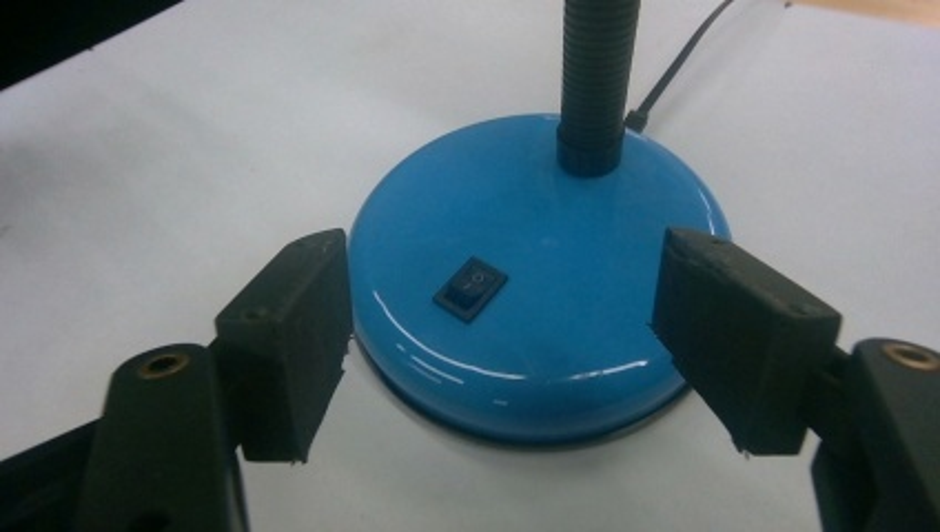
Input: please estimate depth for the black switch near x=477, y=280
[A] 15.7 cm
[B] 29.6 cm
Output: [A] 15.7 cm
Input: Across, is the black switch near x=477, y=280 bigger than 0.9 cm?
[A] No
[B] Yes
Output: [B] Yes
